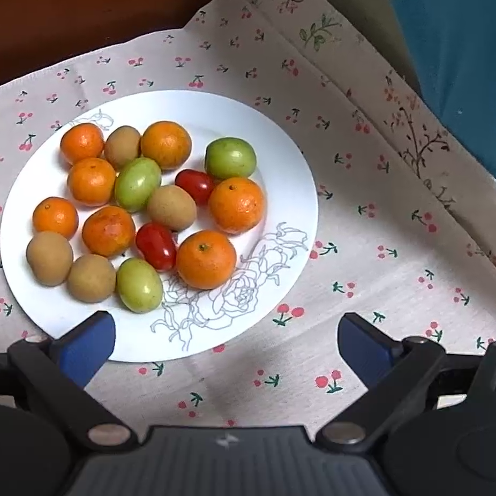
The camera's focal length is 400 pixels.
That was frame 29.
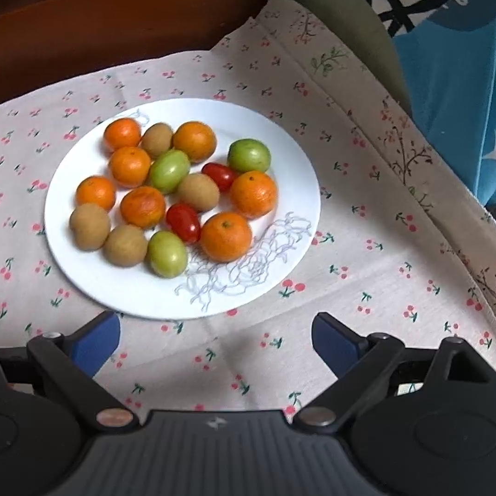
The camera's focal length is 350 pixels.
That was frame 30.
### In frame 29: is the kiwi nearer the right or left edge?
left

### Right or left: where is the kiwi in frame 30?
left

